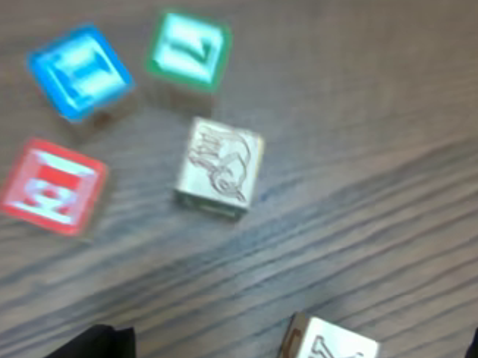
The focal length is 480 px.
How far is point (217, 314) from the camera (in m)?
0.207
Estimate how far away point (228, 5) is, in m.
0.239
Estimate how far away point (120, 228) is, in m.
0.207
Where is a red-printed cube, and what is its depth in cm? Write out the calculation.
Position in the image: (52, 192)
Endpoints: (11, 172), (95, 203)
Apparent size = sqrt((95 - 11)^2 + (203 - 172)^2) = 90 px
True size: about 3.2 cm
Depth = focal length * true size / apparent size = 480 * 3.2 / 90 = 17.1 cm
